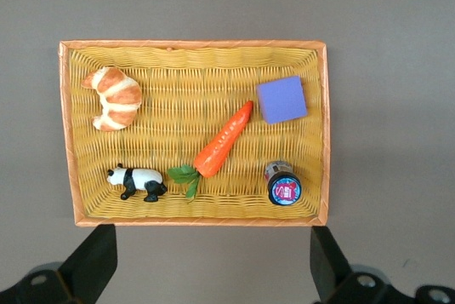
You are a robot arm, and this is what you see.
Question: Do I correct left or right to get aligned with the basket at pixel (196, 83)?
Answer: left

Question: What's the camera depth reading for the basket at pixel (196, 83)? Measure in cm.
Answer: 54.3 cm

Question: how far is the basket at pixel (196, 83) off the gripper line vertically in the hand cam
Measure in cm.
Answer: up by 9.0 cm

